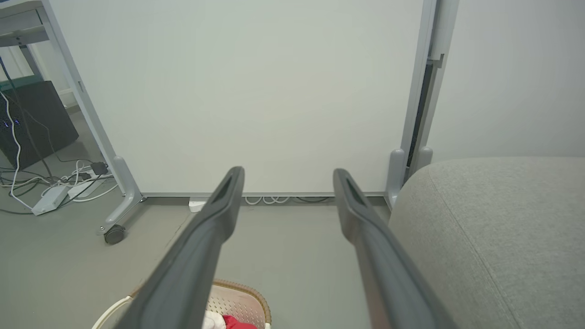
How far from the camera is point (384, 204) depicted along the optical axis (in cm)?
80.3

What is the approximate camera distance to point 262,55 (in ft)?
1.879

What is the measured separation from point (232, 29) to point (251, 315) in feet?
2.115

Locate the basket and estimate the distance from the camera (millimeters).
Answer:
(237, 301), 440 millimeters

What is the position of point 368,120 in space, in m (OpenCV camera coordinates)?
(0.219, -0.120, 0.633)

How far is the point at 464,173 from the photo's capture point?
35.8cm

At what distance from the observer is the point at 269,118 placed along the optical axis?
0.657 m

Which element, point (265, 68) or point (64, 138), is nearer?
point (265, 68)

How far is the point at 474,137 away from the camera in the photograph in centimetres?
63.1

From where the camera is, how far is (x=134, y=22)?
558 millimetres

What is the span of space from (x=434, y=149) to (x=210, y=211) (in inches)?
29.41

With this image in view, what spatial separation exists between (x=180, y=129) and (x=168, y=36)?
26.0 cm

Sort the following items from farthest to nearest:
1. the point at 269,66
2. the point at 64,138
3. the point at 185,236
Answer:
the point at 64,138, the point at 269,66, the point at 185,236

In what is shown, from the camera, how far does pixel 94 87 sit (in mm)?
659

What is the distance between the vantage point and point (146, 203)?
3.044 ft

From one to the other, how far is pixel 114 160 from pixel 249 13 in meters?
0.682

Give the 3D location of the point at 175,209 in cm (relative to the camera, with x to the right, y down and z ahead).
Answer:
(-45.6, 18.6, 88.1)

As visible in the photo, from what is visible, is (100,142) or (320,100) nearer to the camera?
(320,100)
